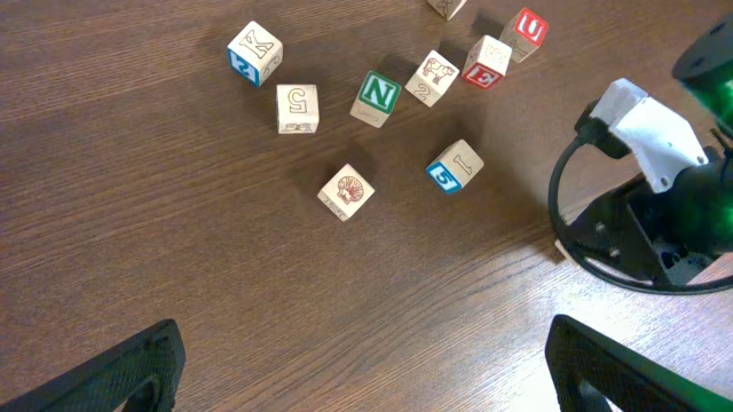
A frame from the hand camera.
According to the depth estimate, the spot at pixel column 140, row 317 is twenty-six centimetres from the camera.
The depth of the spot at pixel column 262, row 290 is twenty-eight centimetres.
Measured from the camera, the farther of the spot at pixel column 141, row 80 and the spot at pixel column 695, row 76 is the spot at pixel column 141, row 80.
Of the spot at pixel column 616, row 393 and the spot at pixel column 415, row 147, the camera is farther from the spot at pixel column 415, row 147.
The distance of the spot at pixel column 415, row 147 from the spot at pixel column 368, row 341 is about seventeen centimetres.
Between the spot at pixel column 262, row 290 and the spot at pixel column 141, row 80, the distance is nineteen centimetres.
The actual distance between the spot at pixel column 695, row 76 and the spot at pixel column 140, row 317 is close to thirty-six centimetres.
